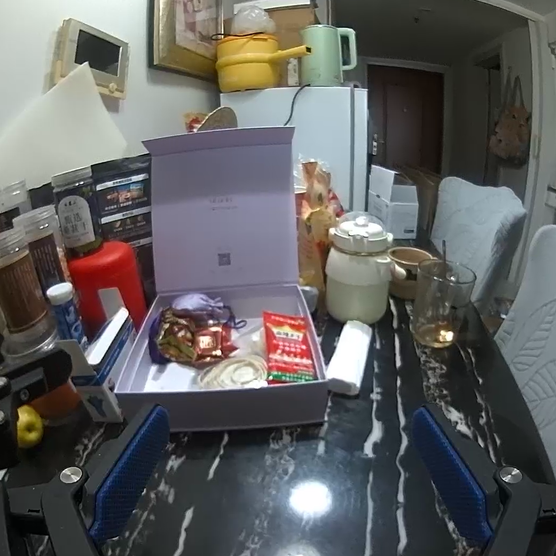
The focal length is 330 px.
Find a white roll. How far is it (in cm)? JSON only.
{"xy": [349, 355], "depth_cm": 40.5}
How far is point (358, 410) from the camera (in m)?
0.352
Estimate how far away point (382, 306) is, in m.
0.483
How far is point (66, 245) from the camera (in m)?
0.355
